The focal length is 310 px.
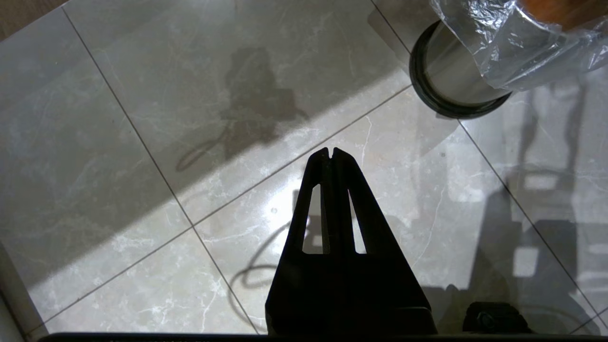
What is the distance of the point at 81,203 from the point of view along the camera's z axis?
67.7 centimetres

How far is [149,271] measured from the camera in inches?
26.03

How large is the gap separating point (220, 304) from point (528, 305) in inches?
25.47

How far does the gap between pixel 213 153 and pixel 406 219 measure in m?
0.44

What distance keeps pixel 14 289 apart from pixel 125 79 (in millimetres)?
520

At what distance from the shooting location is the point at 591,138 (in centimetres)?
66.2

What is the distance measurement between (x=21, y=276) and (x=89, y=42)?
1.801ft

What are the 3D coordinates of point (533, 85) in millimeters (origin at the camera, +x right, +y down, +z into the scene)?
(289, -117, 386)

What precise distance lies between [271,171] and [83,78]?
1.604 ft

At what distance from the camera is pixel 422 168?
669 mm

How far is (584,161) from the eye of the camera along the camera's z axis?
65.9 cm

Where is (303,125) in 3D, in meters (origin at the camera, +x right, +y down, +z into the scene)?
(-0.003, -0.115, 0.686)

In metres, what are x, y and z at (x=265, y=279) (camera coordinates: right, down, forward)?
(-0.083, 0.217, 0.656)

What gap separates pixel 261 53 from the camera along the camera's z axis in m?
0.70

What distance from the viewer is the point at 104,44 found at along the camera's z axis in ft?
2.33

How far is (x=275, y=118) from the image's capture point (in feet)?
2.26

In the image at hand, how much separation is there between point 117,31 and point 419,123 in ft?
2.39

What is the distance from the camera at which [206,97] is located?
0.69 metres
